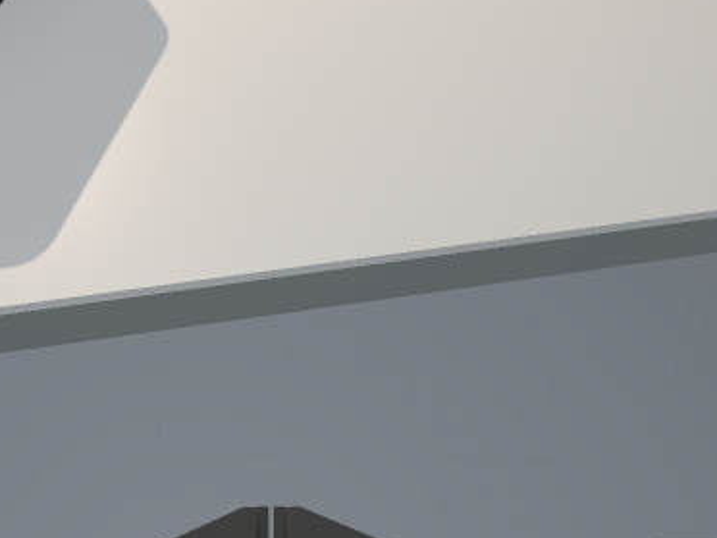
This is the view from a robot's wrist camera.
How much greater is the camera distance to the surface at 357,307 than to the surface at 2,519? In metres, please. Roughly is fine. Number only. -> 0.18
What is the distance between the surface at 357,307 and the surface at 282,80, measured point to point? In metres, please. Roughly is fine. Number only. -> 0.69
Check whether the surface at 216,494 lies at a greater depth than the surface at 282,80. True or false? -> true
How far is the surface at 660,421 from me, looking through this camera? In metres, please. Roughly is fine. Number only. -> 1.00
The surface at 635,359: less than 0.8 m from camera? True or false? -> false
What depth would a depth sensor at the camera report for the surface at 355,135? In metres, please. Roughly is fine. Number only. -> 0.35
Let me check the distance from the surface at 635,359 to the surface at 216,494. In metres, please. Roughly is fine. Number only. -> 0.51
